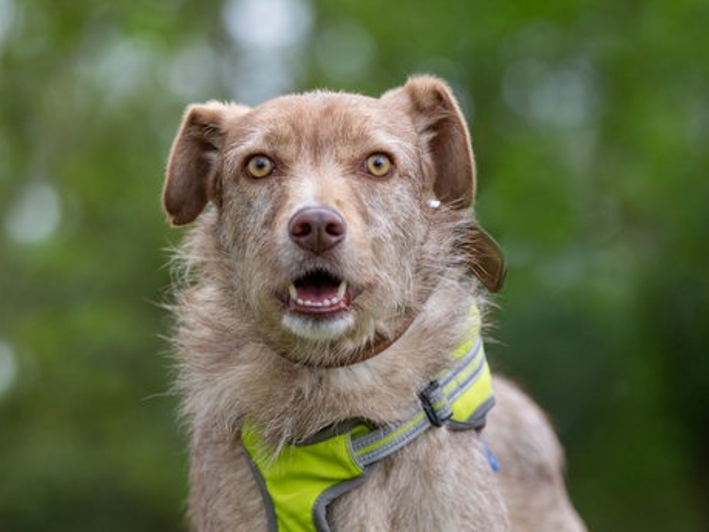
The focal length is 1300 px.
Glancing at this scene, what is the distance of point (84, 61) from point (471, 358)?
9609 mm

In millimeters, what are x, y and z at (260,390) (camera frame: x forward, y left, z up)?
(4628, 337, -445)

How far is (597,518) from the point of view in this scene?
14.6m

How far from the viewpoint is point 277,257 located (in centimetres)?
424

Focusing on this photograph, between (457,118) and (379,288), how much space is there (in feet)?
2.58

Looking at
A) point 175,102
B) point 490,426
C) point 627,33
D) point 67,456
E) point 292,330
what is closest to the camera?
point 292,330

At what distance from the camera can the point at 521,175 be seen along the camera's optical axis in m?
11.8

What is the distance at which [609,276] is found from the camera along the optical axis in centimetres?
1169

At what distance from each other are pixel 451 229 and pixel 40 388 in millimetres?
10363

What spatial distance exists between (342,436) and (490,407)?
595mm

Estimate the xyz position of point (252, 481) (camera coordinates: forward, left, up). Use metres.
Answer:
(4.50, 0.36, -0.75)

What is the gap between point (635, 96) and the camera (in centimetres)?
1168

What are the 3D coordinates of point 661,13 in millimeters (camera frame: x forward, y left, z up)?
(11182, -2640, 2169)

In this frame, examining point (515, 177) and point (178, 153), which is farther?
point (515, 177)

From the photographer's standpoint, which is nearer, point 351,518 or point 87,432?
point 351,518

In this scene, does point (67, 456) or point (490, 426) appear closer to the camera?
point (490, 426)

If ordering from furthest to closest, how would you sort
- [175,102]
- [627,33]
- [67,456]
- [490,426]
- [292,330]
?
1. [67,456]
2. [175,102]
3. [627,33]
4. [490,426]
5. [292,330]

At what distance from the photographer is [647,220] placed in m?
12.4

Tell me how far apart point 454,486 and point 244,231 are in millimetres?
1141

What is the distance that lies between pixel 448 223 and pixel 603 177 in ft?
24.9

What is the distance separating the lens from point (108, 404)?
621 inches

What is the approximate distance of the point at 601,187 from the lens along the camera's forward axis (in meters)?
12.2

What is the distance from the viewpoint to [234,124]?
15.6ft
